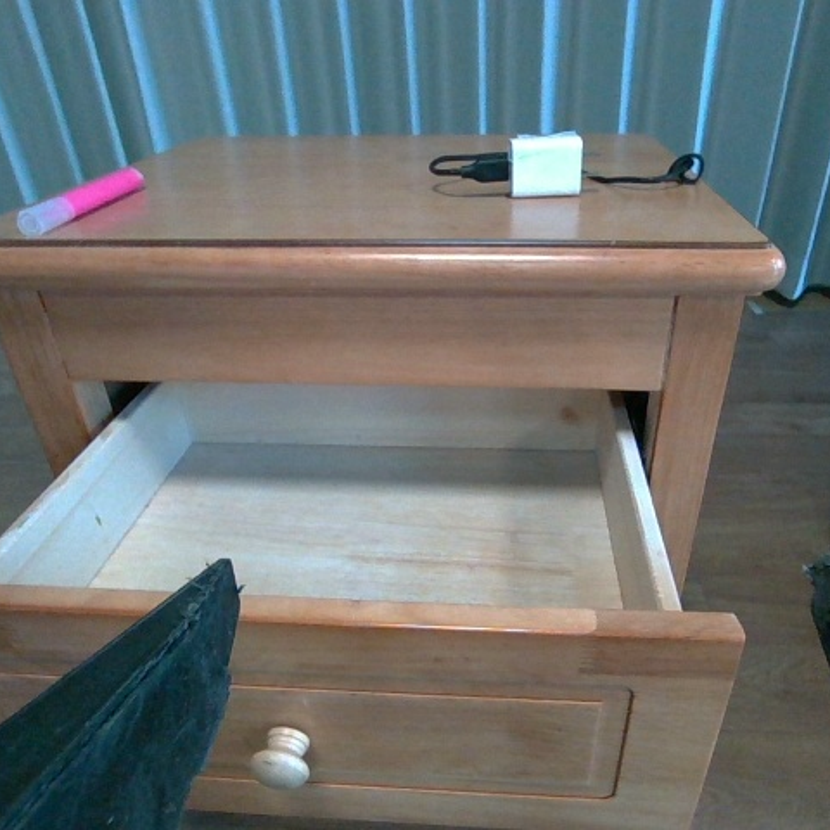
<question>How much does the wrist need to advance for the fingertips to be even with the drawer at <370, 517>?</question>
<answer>30.3 cm from the fingertips.</answer>
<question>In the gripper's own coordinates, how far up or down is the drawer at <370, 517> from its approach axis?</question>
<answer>It's 22.4 cm down in the gripper's frame.</answer>
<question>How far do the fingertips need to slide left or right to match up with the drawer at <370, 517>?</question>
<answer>Probably 6.8 cm left.</answer>
